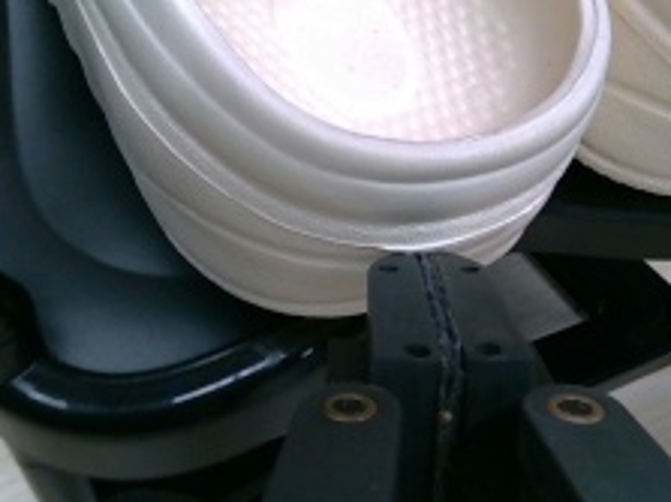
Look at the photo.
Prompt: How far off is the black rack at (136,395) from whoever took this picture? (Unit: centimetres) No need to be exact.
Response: Approx. 13 centimetres

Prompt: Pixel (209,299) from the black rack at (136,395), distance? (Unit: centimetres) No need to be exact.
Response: Approx. 3 centimetres

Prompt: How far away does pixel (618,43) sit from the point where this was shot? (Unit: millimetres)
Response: Approx. 142 millimetres

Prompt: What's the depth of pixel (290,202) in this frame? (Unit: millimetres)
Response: Approx. 99 millimetres

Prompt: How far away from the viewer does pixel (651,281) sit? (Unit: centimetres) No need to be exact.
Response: Approx. 29 centimetres

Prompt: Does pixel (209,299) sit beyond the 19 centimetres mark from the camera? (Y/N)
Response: N

